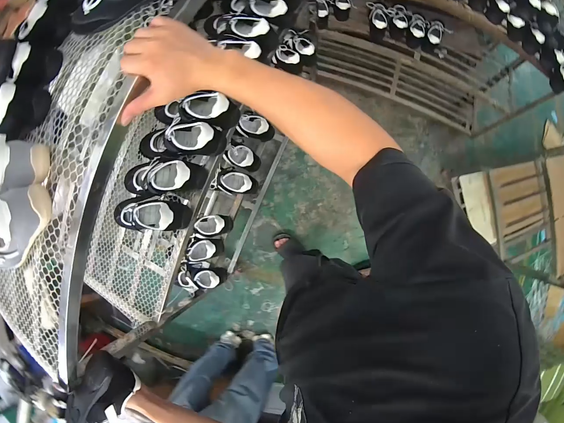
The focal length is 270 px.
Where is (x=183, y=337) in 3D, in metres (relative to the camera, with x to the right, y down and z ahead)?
(-0.653, 0.813, 1.534)

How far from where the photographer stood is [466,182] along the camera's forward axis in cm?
126.7

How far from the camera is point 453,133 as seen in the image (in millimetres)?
1316

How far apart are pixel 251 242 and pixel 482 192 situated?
1.386 metres

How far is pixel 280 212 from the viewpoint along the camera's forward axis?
1511mm

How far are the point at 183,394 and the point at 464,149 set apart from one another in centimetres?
204.5

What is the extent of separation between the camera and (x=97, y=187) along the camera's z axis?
28.4 centimetres

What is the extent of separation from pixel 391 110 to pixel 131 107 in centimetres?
148.2

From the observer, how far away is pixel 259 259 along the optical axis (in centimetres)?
148.2

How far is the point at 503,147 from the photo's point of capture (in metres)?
1.306

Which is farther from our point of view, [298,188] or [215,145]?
[298,188]

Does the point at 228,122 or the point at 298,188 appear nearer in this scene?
the point at 228,122

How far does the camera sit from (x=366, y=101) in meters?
1.431

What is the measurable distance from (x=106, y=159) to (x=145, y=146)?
1.162 feet

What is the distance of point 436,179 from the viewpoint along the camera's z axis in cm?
140.7

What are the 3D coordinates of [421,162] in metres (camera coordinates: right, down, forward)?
(0.815, -0.295, 1.411)

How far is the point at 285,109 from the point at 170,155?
375 mm

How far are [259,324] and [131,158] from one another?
1.199 meters

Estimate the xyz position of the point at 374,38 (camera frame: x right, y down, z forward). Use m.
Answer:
(0.378, -0.735, 0.916)

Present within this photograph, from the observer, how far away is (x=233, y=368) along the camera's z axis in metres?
1.257
